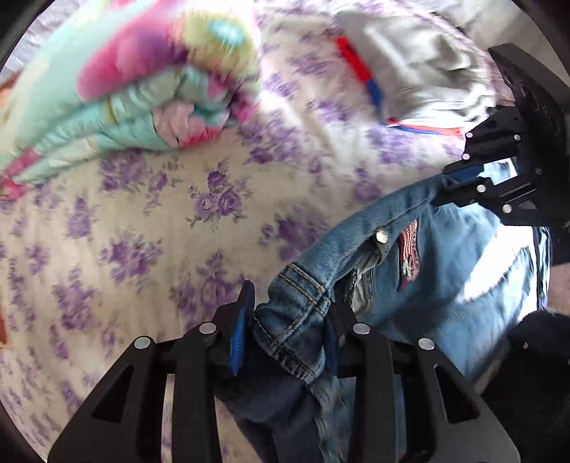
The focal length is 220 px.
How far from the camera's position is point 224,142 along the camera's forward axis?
189 millimetres

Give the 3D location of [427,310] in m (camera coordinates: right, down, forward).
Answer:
(0.162, 0.086, 0.197)

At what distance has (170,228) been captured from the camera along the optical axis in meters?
0.17

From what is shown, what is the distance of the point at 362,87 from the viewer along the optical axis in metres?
0.25

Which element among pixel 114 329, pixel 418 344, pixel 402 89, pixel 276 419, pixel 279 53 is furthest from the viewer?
pixel 279 53

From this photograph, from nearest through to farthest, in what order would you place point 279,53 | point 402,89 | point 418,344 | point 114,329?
point 418,344 < point 114,329 < point 402,89 < point 279,53

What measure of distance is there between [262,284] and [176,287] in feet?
0.24

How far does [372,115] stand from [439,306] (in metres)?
0.26

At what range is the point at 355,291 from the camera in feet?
0.46

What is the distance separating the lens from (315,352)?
10.5 centimetres

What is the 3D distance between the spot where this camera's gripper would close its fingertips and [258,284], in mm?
52

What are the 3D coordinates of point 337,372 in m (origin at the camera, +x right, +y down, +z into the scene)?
(0.019, 0.050, 0.067)

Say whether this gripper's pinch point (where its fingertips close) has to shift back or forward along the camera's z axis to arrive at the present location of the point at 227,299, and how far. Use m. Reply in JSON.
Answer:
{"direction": "forward", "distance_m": 0.040}

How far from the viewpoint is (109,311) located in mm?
145

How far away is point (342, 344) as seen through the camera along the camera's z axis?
0.243 feet

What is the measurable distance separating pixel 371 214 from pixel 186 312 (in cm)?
15.9

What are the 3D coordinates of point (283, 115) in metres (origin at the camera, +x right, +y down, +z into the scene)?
(0.000, -0.129, 0.212)

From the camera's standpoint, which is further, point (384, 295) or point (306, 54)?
point (306, 54)

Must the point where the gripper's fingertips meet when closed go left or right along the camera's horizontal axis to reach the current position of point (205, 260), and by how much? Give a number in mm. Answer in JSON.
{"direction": "left", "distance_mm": 64}

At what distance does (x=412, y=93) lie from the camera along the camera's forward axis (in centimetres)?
18.2

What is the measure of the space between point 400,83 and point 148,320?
363 millimetres

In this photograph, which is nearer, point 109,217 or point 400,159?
point 109,217

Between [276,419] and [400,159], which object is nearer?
[276,419]

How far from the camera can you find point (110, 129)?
139 mm

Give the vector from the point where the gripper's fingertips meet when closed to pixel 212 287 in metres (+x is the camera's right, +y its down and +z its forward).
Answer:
(-0.058, 0.009, 0.040)

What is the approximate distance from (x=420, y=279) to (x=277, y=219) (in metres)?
0.16

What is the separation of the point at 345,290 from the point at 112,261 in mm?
196
